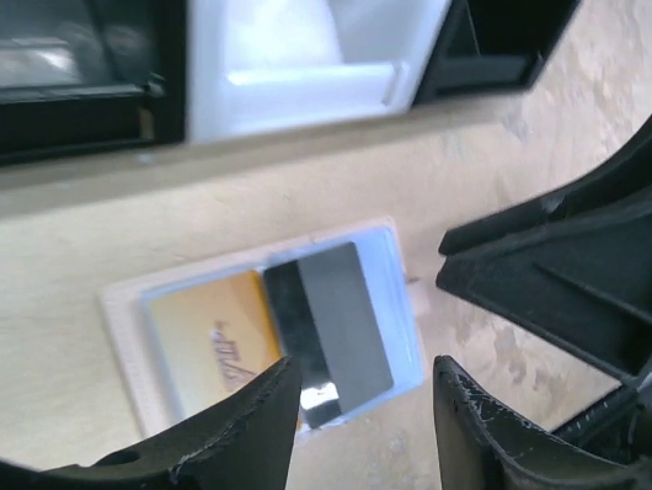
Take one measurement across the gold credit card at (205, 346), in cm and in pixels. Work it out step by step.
Actual span ≈ 5.2 cm
Edges: (161, 359), (273, 328)
Apparent span = sqrt((273 - 161)^2 + (359 - 328)^2) = 116 px
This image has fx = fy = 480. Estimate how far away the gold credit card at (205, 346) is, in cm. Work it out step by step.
Depth = focal length * actual span / apparent span = 480 * 5.2 / 116 = 21.5 cm
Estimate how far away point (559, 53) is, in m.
0.41
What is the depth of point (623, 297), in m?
0.17
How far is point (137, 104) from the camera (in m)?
0.17
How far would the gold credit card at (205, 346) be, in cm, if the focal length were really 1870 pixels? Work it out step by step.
Depth = focal length * actual span / apparent span = 1870 * 5.2 / 116 = 83.8 cm
